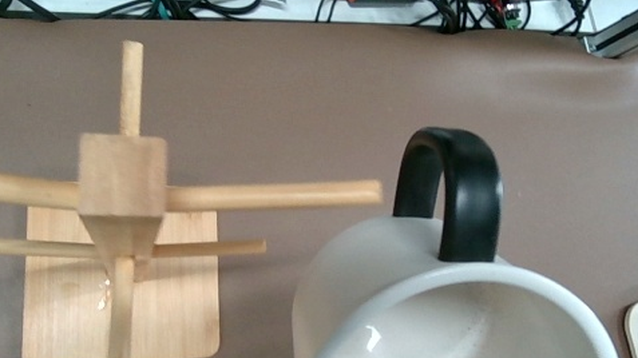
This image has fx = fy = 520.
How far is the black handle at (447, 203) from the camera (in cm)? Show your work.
Real span ≈ 3.7 cm
Edges: (442, 261), (454, 128)
Apparent span = √((454 − 442)² + (261 − 128)²) = 134 px
Distance = focal length × real span / apparent span = 520 × 3.7 / 134 = 14.4 cm
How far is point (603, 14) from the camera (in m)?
0.829
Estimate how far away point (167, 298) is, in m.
0.470
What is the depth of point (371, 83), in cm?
61.5
